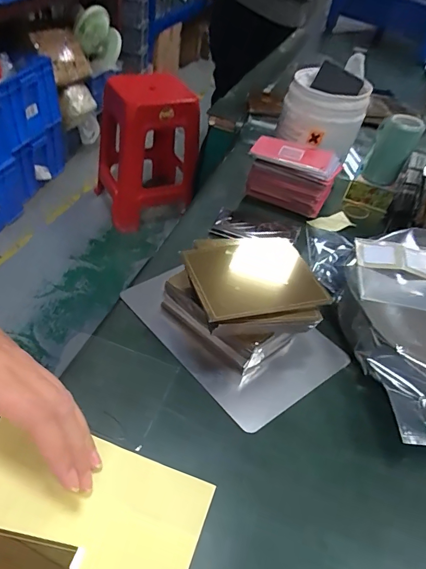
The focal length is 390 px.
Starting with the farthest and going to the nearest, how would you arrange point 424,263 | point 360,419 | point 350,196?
point 350,196 → point 424,263 → point 360,419

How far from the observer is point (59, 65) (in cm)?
182.4

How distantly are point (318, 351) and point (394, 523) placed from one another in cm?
14.4

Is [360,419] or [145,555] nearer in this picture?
[145,555]

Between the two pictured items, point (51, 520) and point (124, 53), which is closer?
point (51, 520)

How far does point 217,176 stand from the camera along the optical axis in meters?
0.55

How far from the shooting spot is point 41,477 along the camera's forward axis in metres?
0.22

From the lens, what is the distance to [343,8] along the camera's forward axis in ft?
3.47

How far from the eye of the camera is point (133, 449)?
0.25 metres

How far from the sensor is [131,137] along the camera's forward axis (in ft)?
5.25

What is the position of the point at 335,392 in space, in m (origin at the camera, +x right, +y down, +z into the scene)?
(0.097, 0.091, 0.318)

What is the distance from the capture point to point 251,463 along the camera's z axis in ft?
0.84

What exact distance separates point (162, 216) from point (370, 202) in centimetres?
129.5

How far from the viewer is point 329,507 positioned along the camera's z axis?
24.4cm

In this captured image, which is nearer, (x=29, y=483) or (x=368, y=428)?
(x=29, y=483)

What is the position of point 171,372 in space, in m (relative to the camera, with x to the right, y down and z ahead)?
(-0.035, 0.073, 0.304)

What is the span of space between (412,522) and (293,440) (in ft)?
0.30

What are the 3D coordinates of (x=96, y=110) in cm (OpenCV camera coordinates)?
(-61.5, -84.4, 211.6)

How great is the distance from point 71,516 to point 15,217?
1.71 m

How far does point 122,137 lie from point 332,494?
159.5cm

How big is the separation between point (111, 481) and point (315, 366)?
0.20 m

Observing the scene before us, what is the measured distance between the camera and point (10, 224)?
161.5cm

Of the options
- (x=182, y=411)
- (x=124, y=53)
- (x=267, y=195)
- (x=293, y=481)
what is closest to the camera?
(x=293, y=481)
